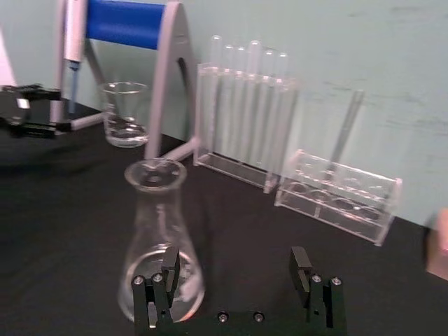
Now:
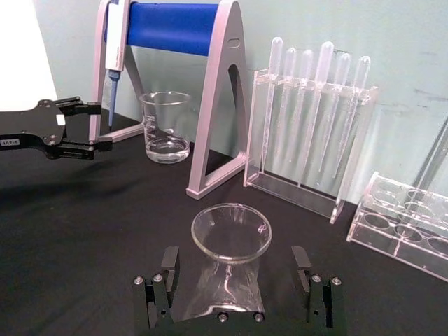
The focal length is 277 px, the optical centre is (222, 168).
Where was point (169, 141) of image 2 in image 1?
[129, 127]
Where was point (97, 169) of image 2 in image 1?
[59, 153]
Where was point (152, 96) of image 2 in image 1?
[111, 85]
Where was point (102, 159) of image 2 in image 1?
[64, 143]
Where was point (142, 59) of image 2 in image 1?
[103, 53]
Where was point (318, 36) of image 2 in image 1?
[252, 35]
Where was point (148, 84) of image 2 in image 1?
[109, 76]
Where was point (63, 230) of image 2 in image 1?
[27, 203]
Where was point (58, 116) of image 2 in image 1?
[20, 100]
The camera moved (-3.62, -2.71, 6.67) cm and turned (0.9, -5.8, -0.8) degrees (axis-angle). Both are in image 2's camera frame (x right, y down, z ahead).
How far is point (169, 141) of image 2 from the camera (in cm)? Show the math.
Same point in image 1: (129, 127)
Lens distortion: small
With the camera's turn undone = (129, 127) rotated by (-0.9, 5.8, 0.8) degrees = (160, 131)
Parallax in y = 131 - 141 = -10 px
Pixels from centre = 131 - 168 = -37 px
Depth = (focal length · move down - pixels from centre · move ahead) / parallax = (277 · (-2.71) - (-37) · 6.67) / (-10) = (-750.67 - (-246.79)) / (-10) = -503.88 / (-10) = 50.4 cm
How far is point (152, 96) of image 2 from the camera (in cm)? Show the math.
Same point in image 1: (111, 85)
Lens distortion: small
With the camera's turn undone = (111, 85) rotated by (-0.9, 5.8, 0.8) degrees = (144, 91)
Parallax in x = 144 - 152 = -8 px, too small to triangulate
Depth by eye ≈ 53.3 cm
